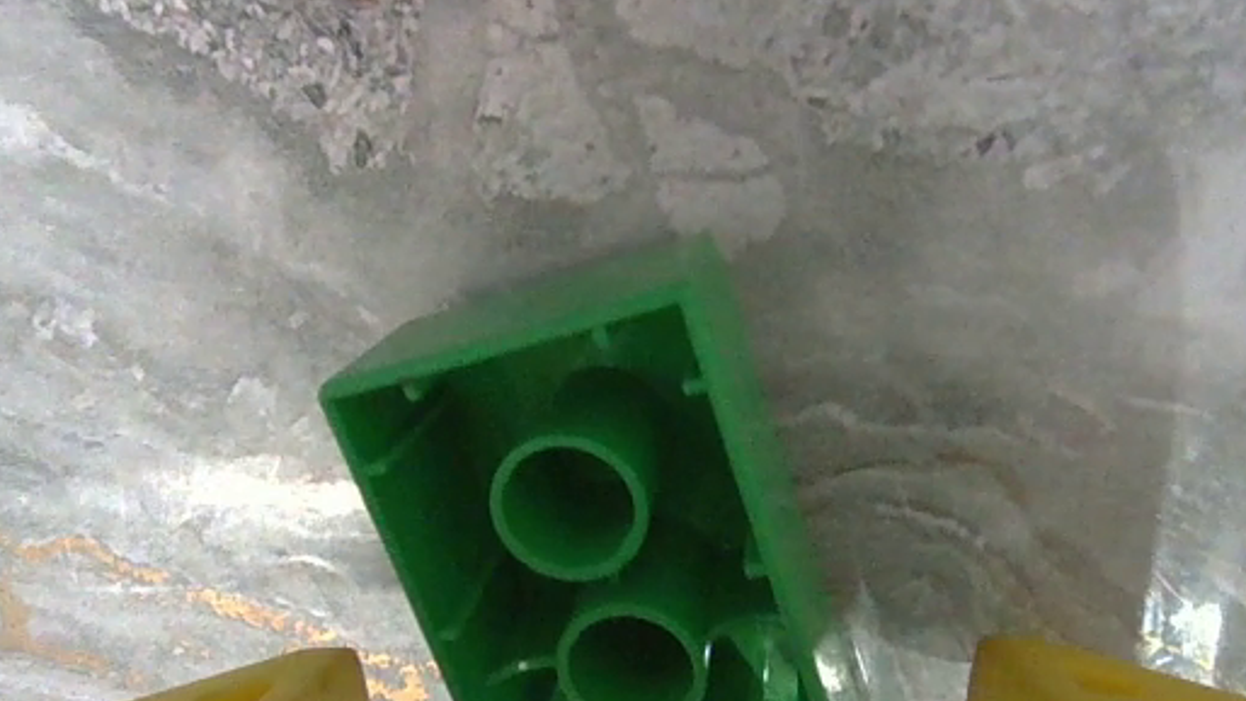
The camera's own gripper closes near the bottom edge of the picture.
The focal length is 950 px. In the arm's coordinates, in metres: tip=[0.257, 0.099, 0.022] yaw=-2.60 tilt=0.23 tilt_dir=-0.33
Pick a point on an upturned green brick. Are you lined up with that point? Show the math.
Upturned green brick: at (609, 573)
Spot straight below the gripper: (670, 689)
Gap right in the image: about -0.003 m
Gap up in the image: about 0.018 m
Image right, in the arm's axes = (cos(yaw), sin(yaw)) = (cos(-2.60), sin(-2.60)) = (-0.857, -0.516)
Image up, in the arm's axes = (-sin(yaw), cos(yaw)) = (0.516, -0.857)
Move = gap right * image right + gap up * image up = -0.003 * (-0.857, -0.516) + 0.018 * (0.516, -0.857) = (0.012, -0.014) m
Goal = tip + move = (0.257, 0.099) + (0.012, -0.014) = (0.269, 0.085) m
Length of the move = sqrt(0.012^2 + (-0.014)^2) = 0.018 m
Lined up (within 0.02 m)? 0.018 < 0.02, so yes
